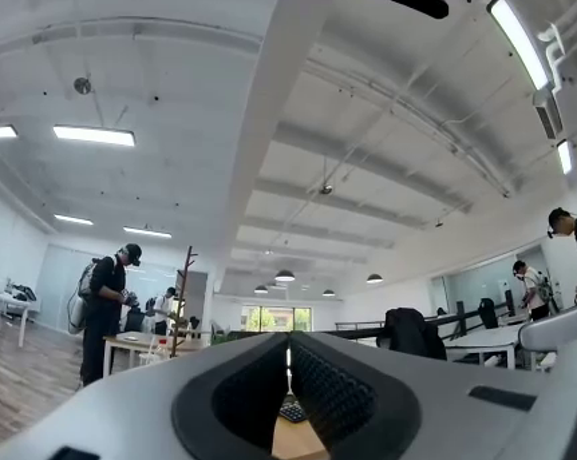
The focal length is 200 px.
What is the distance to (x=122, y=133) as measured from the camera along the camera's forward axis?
1.774 m

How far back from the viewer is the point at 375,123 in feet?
8.318

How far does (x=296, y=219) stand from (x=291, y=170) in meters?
1.961

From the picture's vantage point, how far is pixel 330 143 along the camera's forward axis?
10.412 feet

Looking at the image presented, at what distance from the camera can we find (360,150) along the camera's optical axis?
3.224 meters

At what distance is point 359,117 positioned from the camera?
2652 mm

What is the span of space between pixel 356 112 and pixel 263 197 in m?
2.764

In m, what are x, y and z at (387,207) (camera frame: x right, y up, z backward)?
(2.651, 0.605, -5.095)

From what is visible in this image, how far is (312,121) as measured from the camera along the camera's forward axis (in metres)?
2.778

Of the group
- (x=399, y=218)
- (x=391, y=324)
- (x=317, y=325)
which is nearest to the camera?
(x=391, y=324)

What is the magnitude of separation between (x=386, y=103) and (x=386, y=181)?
7.301 feet

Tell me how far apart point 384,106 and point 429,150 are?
1612 millimetres

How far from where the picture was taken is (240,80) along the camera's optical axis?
2198mm

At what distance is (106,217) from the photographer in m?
5.072

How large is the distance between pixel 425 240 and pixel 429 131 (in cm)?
450.6

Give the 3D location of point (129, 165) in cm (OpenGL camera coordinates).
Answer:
(-324.3, 135.3, -341.1)

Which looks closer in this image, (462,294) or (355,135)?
(355,135)

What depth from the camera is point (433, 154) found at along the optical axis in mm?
3145

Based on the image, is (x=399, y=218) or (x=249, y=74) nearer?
(x=249, y=74)

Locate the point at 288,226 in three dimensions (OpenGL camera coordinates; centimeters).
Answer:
(-0.1, 9.9, -583.9)

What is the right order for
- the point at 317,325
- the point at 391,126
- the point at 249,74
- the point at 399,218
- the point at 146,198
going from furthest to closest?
1. the point at 317,325
2. the point at 399,218
3. the point at 146,198
4. the point at 391,126
5. the point at 249,74

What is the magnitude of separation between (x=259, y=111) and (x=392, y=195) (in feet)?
14.643

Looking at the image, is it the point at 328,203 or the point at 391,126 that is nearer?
the point at 391,126
